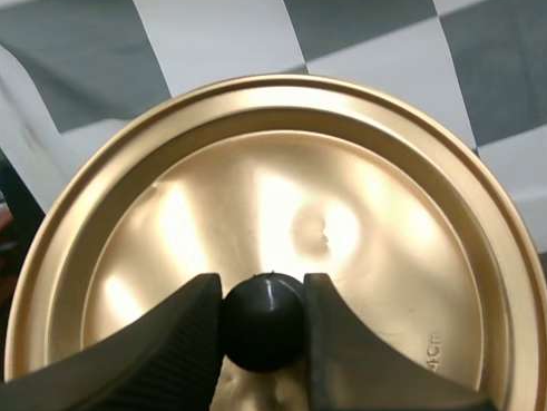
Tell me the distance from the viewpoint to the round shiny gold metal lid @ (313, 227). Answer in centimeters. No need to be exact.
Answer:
15 centimeters
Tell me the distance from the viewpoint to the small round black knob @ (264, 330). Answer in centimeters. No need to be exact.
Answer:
12 centimeters
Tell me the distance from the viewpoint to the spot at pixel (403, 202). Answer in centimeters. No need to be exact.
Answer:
15 centimeters
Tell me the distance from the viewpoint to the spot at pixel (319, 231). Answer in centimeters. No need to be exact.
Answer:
15 centimeters
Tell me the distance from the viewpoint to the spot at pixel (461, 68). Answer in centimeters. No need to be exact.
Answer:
46 centimeters
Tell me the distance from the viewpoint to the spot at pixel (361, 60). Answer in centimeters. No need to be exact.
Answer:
48 centimeters
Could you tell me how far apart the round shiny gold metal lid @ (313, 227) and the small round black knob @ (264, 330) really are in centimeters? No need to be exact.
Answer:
4 centimeters
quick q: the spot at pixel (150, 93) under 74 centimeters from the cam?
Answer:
Yes
